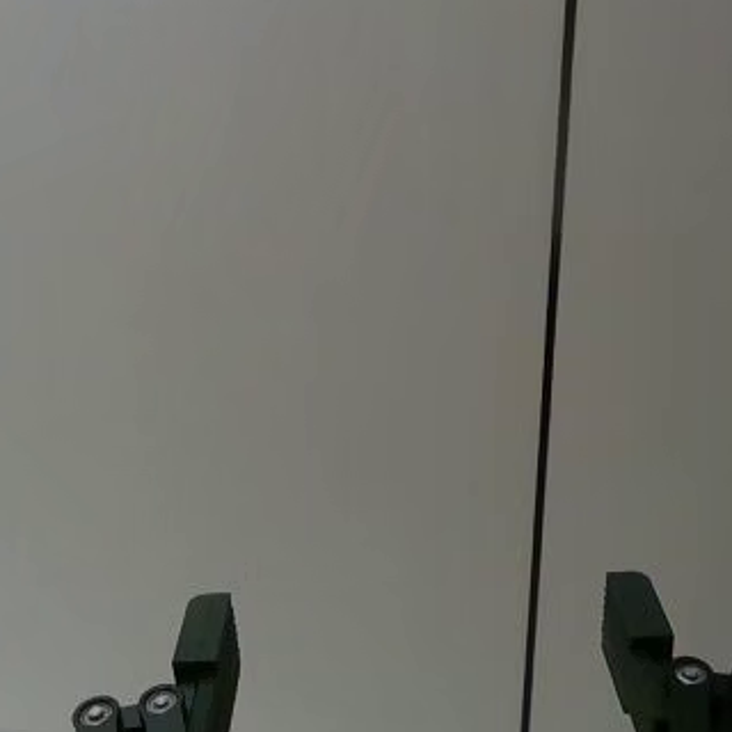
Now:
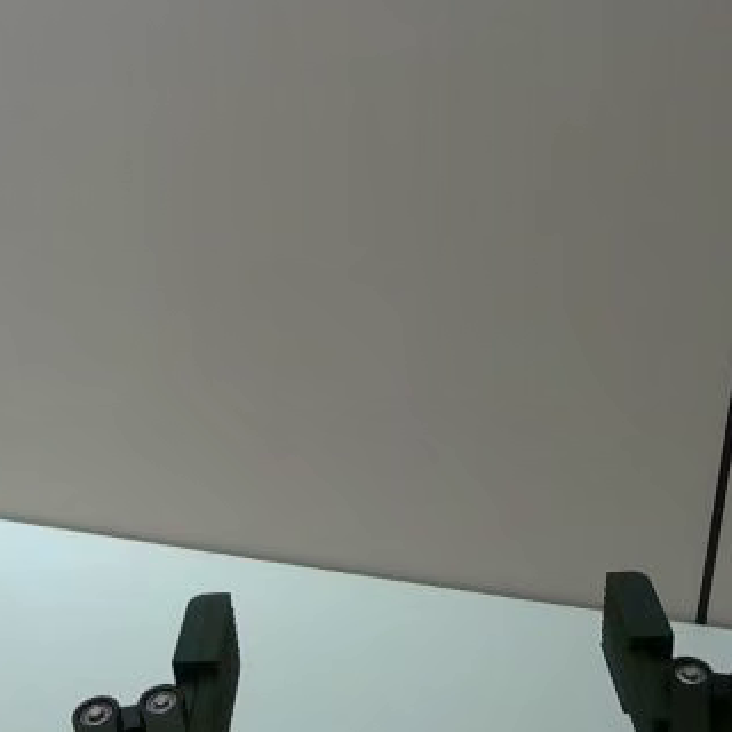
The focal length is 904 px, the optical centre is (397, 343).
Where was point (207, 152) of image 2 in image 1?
[61, 424]
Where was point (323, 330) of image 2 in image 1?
[175, 571]
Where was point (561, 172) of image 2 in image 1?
[368, 454]
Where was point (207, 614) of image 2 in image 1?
on the gripper
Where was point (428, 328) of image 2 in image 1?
[266, 573]
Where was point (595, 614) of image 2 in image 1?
out of view
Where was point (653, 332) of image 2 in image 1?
[456, 582]
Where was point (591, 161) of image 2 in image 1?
[392, 446]
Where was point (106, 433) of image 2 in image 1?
out of view
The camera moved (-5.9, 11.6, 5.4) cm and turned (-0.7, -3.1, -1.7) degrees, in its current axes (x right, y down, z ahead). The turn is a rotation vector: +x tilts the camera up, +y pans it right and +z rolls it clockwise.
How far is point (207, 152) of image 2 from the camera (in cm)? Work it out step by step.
Match in image 1: (61, 424)
Lens distortion: small
Without the rotation = (61, 424) rotated by (0.7, 3.1, 1.7) degrees = (114, 402)
Parallax in y = 402 − 152 = 250 px
Pixels from centre = 402 − 343 = 59 px
Depth = (focal length × move down − pixels from centre × move ahead) ÷ parallax = (904 × 11.6 − 59 × 5.4) ÷ 250 = (10486.4 − 318.6) ÷ 250 = 10167.8 ÷ 250 = 40.7 cm
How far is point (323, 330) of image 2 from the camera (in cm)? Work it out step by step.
Match in image 1: (175, 571)
Lens distortion: small
Without the rotation = (175, 571) rotated by (0.7, 3.1, 1.7) degrees = (220, 551)
Parallax in y = 551 − 330 = 221 px
Pixels from centre = 551 − 343 = 208 px
Depth = (focal length × move down − pixels from centre × move ahead) ÷ parallax = (904 × 11.6 − 208 × 5.4) ÷ 221 = (10486.4 − 1123.2) ÷ 221 = 9363.2 ÷ 221 = 42.4 cm
